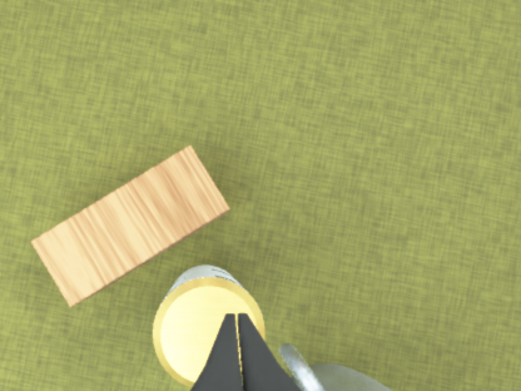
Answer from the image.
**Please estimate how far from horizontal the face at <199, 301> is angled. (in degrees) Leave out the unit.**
0

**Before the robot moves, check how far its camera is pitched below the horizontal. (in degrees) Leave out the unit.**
81

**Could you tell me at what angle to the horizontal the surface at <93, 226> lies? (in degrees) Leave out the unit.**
0

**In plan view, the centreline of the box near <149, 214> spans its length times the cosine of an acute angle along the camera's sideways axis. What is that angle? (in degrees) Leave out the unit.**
32

